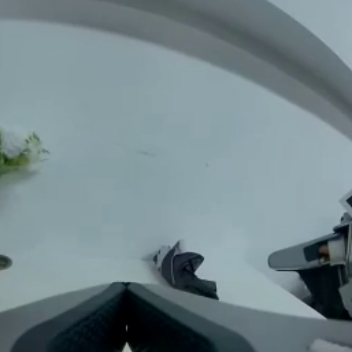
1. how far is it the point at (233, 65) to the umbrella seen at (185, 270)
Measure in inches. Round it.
Straight line: 23 in.
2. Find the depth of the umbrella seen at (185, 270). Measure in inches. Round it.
16 in from the camera.
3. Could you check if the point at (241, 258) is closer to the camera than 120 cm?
Yes.
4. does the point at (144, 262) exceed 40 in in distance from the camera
No.
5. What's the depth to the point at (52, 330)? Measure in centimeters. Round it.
Roughly 5 cm from the viewpoint.
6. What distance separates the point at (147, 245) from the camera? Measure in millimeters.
I'd say 522 mm.
